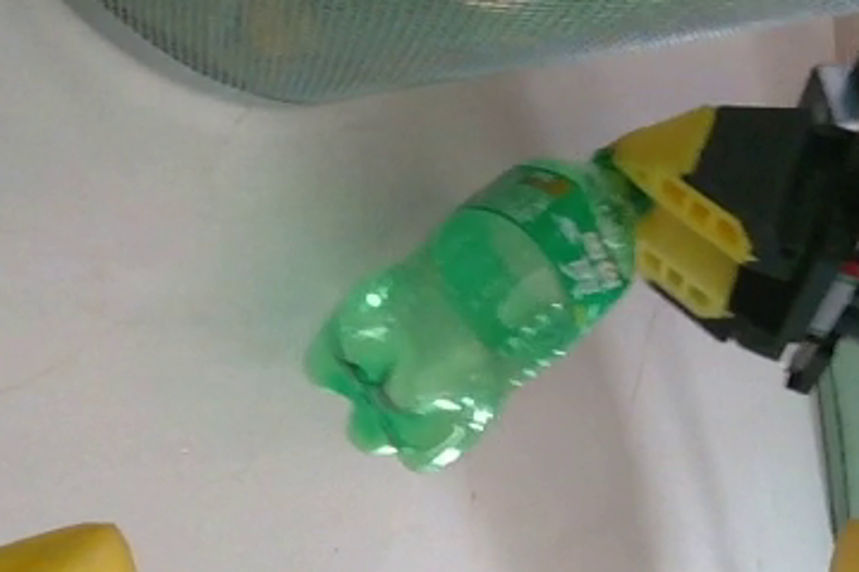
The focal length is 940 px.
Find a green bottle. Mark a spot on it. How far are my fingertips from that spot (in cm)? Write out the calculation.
Where the fingertips would meet: pixel (481, 571), depth ≈ 9.4 cm
Green bottle: pixel (446, 331), depth ≈ 30.4 cm
Ahead = object depth - fingertip depth = 30.4 - 9.4 = 21.0 cm
Right of the fingertips ≈ -0.8 cm
Down from the fingertips ≈ 0.1 cm
Straight-line distance = √(ahead² + right² + down²) = √(21.0² + (-0.8)² + 0.1²) = 21.0 cm
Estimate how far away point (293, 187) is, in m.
0.35
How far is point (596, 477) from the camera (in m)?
0.47
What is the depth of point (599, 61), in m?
0.50
